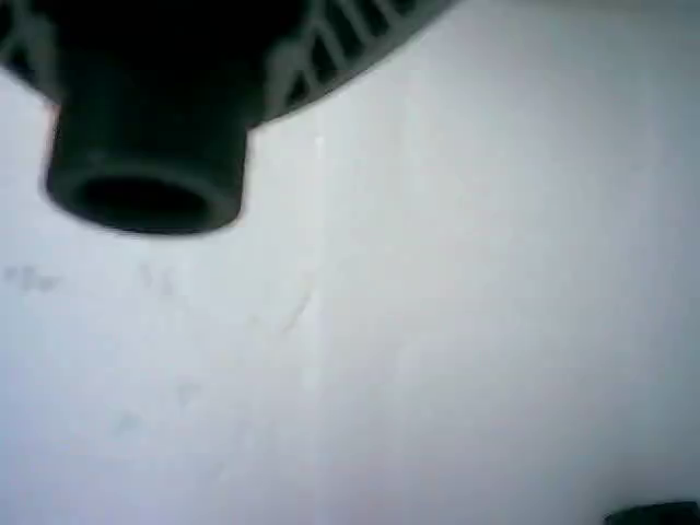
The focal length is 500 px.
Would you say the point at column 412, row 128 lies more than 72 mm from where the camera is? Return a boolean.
True
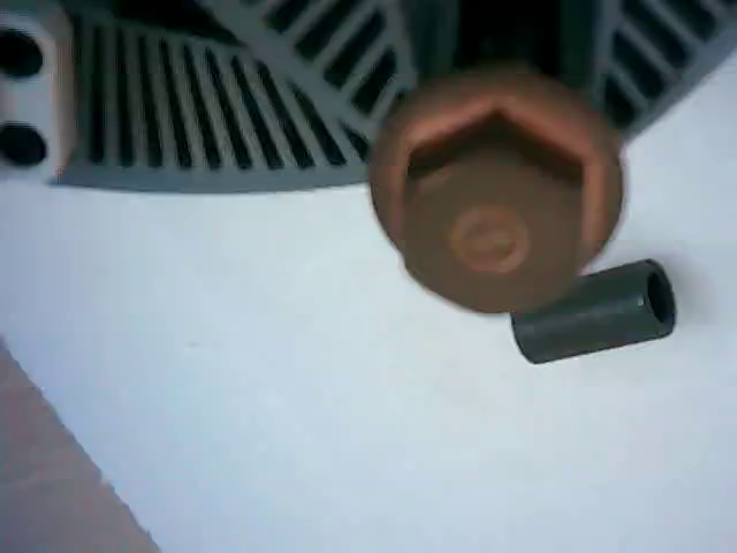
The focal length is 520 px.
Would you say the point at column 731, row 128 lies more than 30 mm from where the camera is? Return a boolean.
True
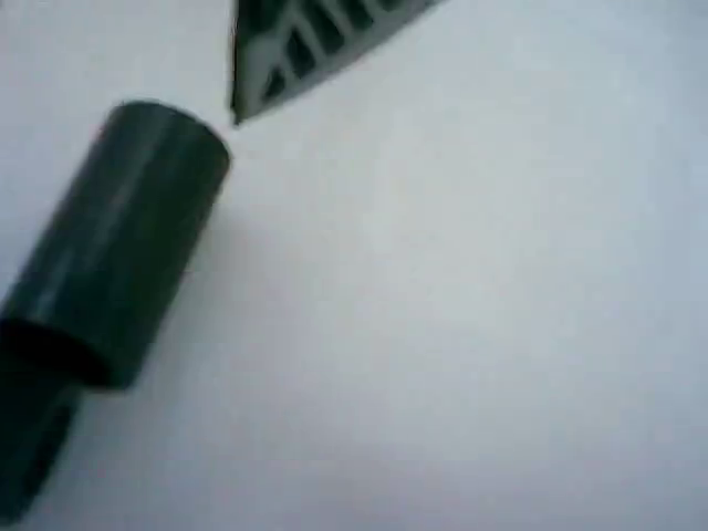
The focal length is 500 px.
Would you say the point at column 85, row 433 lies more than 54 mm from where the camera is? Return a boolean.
True
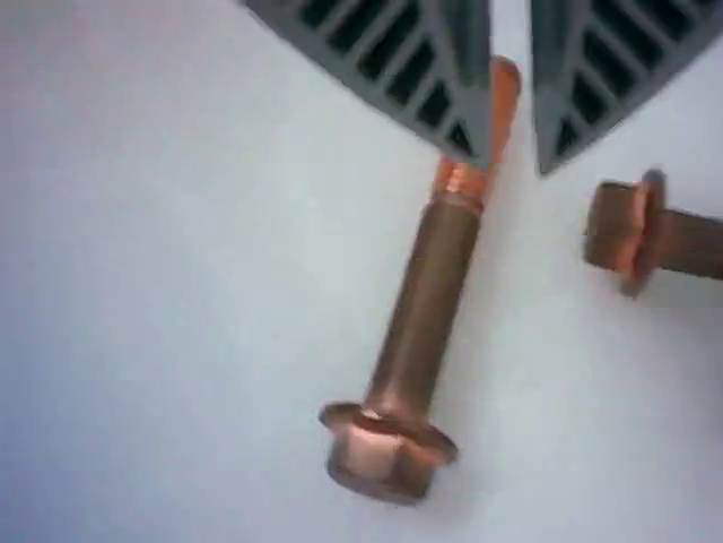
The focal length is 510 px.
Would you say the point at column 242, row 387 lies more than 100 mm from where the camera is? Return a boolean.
False
